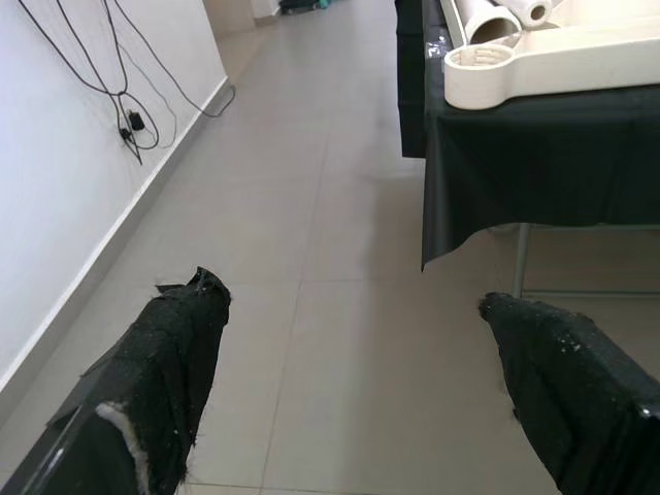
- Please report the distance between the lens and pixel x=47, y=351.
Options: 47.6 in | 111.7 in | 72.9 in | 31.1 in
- 47.6 in
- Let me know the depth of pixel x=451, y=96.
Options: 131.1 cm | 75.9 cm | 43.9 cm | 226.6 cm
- 43.9 cm
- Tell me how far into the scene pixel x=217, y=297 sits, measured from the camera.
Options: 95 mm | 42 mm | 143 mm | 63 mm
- 95 mm
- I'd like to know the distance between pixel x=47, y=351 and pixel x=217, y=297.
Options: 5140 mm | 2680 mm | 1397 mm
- 1397 mm
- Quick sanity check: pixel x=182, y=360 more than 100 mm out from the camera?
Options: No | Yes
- No
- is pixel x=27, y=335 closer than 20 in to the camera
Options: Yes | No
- No
